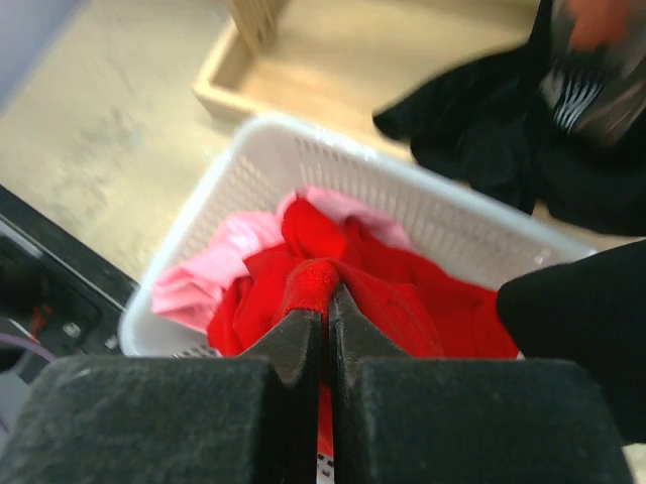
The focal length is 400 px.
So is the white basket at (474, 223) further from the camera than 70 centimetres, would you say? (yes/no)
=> No
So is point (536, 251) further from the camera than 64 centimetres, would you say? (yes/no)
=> No
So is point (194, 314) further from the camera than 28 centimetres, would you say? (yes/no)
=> Yes
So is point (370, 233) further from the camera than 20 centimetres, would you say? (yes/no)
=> Yes
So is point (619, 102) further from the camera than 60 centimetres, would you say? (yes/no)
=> No
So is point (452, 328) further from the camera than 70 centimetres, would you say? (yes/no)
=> No
